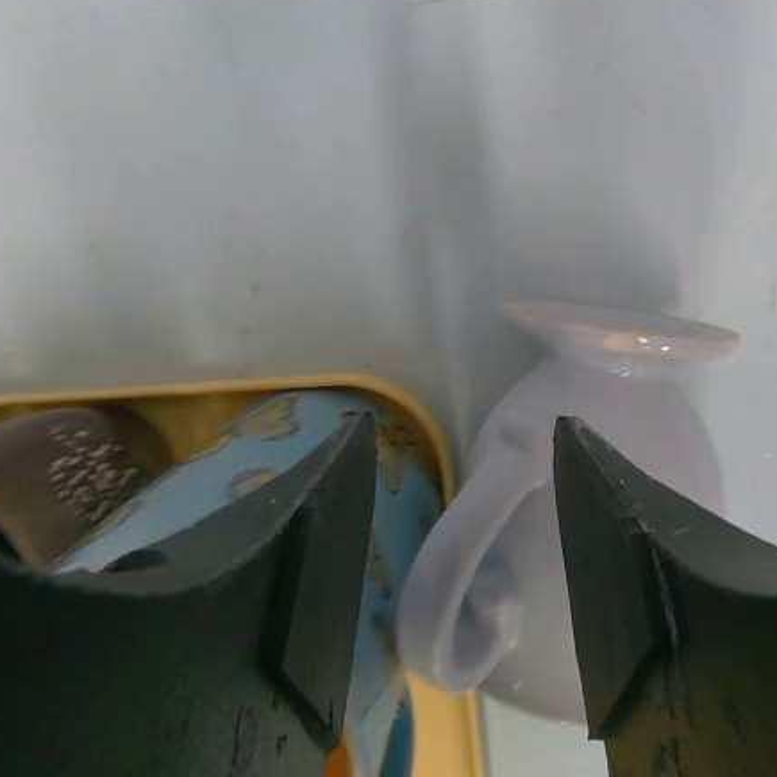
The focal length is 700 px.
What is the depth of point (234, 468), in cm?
17.2
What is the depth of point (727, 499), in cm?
23.7
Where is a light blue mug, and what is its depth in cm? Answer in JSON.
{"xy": [259, 445], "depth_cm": 18.6}
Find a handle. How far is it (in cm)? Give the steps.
Location: (463, 611)
Edges: (453, 690), (472, 475)
Apparent size = sqrt((472 - 453)**2 + (690 - 475)**2) = 216 px
Real size ~ 4.7 cm
Depth = focal length * real size / apparent size = 700 * 4.7 / 216 = 15.2 cm
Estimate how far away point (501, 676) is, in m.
0.165
